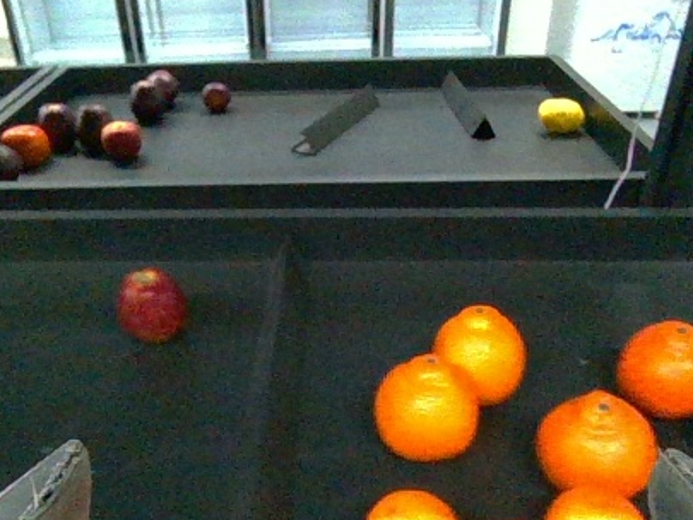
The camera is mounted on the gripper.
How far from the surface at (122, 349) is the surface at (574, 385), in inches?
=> approximately 19.9 in
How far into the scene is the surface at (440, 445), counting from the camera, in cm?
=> approximately 59.1 cm
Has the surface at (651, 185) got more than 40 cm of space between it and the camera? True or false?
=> true
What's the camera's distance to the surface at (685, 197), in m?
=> approximately 1.000 m
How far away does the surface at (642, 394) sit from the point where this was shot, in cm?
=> approximately 66.1 cm
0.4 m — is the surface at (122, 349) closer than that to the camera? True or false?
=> false
